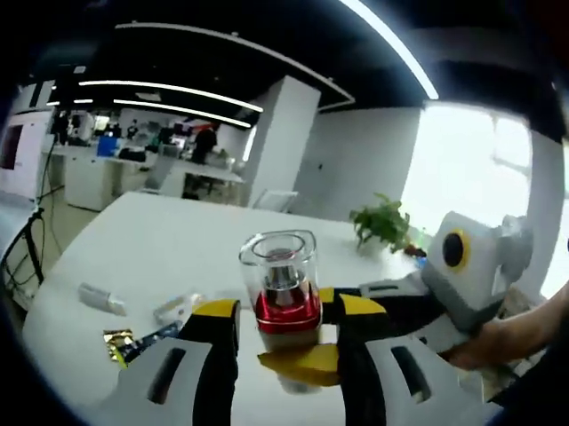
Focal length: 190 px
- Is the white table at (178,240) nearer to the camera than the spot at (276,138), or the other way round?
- The white table at (178,240)
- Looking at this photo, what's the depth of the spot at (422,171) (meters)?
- 2.00 meters
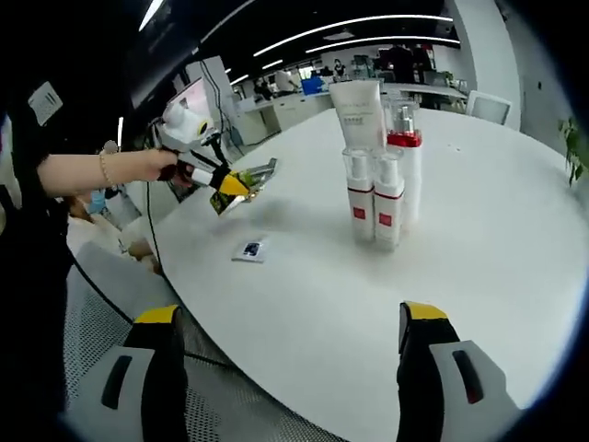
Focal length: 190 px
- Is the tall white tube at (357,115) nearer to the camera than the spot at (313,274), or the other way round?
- The tall white tube at (357,115)
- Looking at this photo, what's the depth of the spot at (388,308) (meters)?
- 0.17 meters
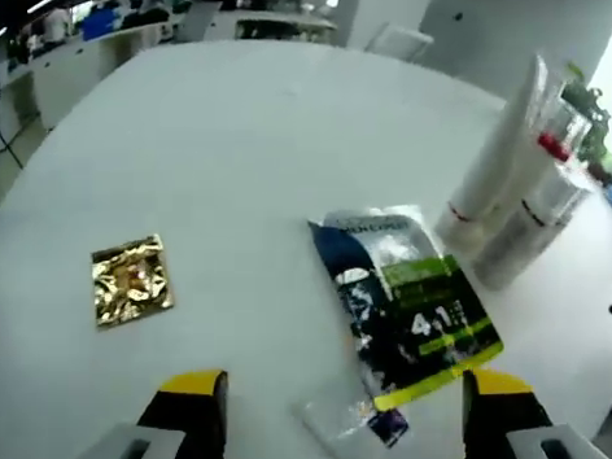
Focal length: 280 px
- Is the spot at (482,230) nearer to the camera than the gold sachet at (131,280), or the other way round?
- The gold sachet at (131,280)
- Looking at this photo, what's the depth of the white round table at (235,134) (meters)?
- 0.31 meters
